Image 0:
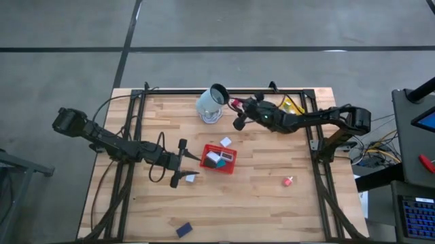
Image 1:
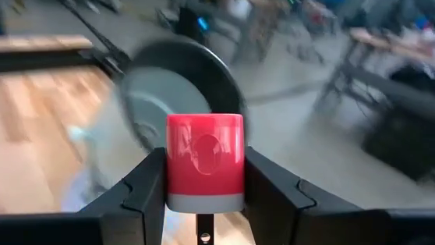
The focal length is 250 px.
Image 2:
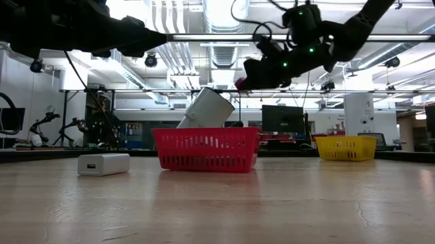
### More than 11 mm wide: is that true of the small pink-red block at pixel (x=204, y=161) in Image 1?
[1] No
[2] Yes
[2]

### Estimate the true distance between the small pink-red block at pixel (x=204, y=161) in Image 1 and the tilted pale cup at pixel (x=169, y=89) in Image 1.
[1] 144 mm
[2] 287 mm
[1]

